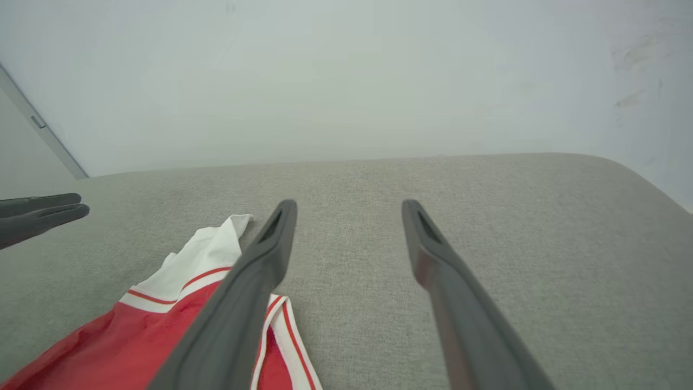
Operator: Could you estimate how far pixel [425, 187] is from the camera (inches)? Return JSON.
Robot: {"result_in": 14.2}
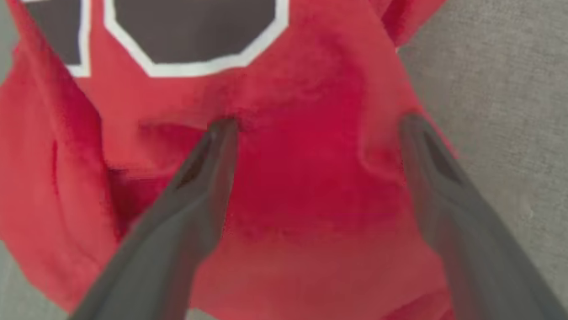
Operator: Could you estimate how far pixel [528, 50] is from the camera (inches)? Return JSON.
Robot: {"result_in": 5.8}
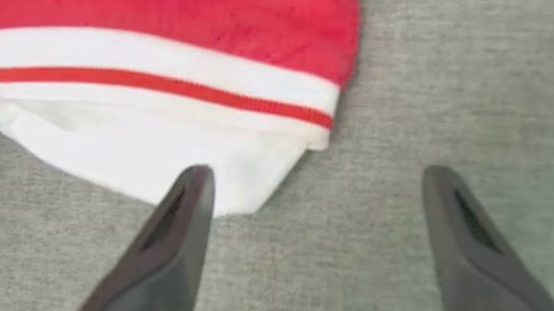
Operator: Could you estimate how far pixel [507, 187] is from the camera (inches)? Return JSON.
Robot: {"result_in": 4.6}
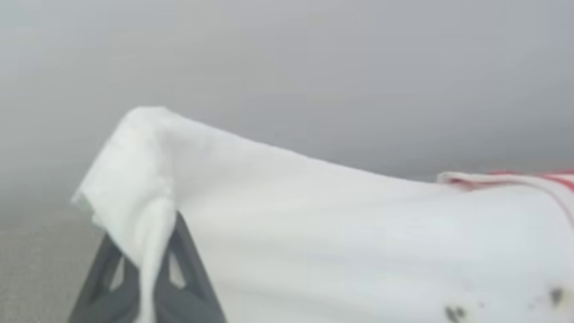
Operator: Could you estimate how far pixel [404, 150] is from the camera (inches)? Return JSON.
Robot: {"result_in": 25.5}
